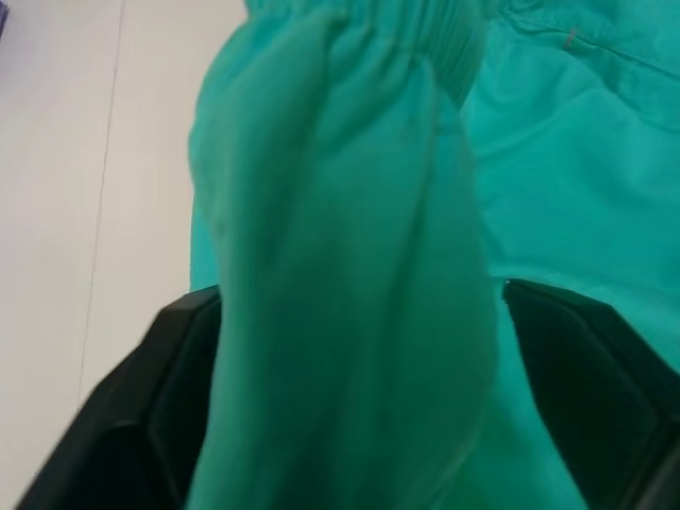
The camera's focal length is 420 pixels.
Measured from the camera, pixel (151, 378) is 2.5 inches away.
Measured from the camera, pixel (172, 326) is 2.8 inches away.
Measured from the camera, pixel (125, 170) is 11.0 inches away.
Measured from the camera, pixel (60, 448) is 2.3 inches away.
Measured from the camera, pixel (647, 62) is 6.9 inches away.
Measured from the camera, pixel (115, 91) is 12.5 inches away.
